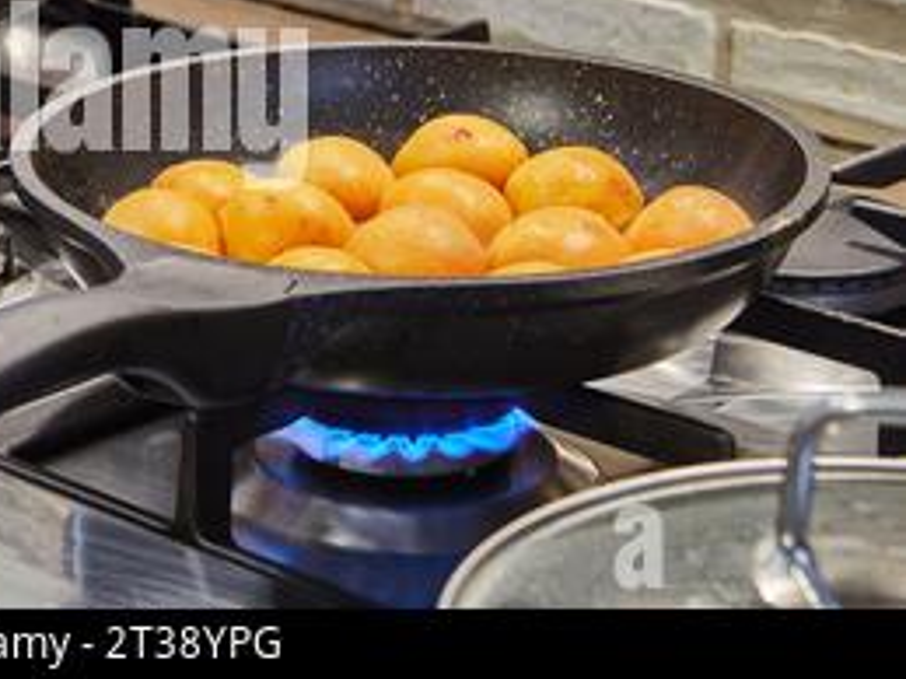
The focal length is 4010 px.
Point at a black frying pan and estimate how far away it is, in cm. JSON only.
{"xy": [334, 313], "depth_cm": 132.5}
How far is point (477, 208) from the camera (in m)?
1.475
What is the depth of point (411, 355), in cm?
134.2
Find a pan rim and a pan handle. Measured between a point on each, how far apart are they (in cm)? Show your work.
Pan rim: at (425, 285), depth ≈ 132.9 cm
Pan handle: at (33, 365), depth ≈ 123.3 cm
Gap in the image plane ≈ 12.9 cm
Depth gap = 132.9 - 123.3 = 9.6 cm
Total distance = √(gap in the image plane² + depth gap²) = √(12.9² + 9.6²) = 16.1 cm
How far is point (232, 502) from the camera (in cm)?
141.0
